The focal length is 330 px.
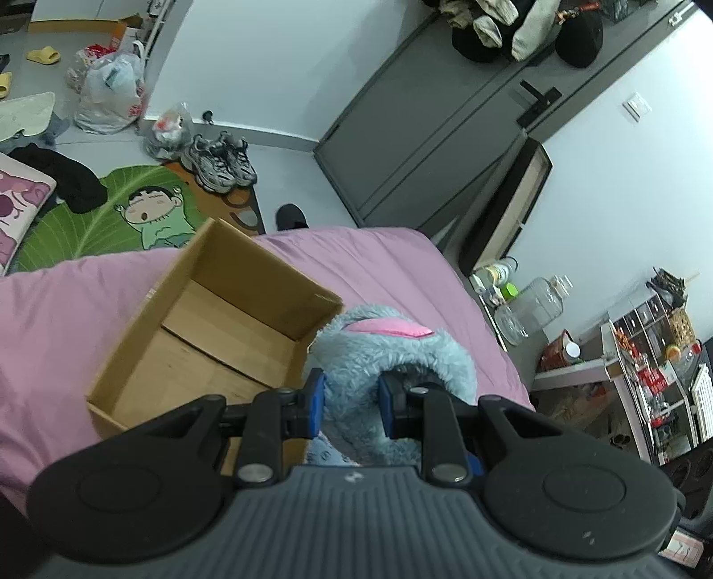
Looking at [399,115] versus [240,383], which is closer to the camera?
[240,383]

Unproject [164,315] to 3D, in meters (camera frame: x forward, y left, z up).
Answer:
(0.278, 0.177, -0.017)

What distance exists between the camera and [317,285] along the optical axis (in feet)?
1.009

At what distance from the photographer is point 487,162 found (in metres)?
1.054

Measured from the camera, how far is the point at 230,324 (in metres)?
0.328

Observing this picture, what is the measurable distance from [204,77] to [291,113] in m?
0.462

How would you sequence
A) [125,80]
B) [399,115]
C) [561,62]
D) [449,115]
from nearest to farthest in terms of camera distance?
[125,80] → [561,62] → [449,115] → [399,115]

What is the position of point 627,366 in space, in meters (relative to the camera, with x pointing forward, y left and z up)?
(0.536, -0.611, -0.154)

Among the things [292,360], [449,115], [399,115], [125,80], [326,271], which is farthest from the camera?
[399,115]

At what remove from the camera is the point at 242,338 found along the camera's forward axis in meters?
0.328

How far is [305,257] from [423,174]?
0.963 metres

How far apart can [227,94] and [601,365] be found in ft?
4.697

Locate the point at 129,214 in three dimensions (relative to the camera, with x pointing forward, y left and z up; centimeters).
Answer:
(76.7, 63.3, 23.5)

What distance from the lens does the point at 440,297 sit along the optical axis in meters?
0.602

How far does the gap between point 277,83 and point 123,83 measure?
23.88 inches

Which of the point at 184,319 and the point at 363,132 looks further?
the point at 363,132

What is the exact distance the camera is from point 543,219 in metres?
0.968

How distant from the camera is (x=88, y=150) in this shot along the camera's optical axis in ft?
2.457

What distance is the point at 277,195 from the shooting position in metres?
1.236

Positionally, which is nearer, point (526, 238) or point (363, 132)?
point (526, 238)

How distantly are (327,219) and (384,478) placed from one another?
4.412 feet

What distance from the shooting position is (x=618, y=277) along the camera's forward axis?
823mm

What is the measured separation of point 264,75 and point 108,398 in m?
1.247
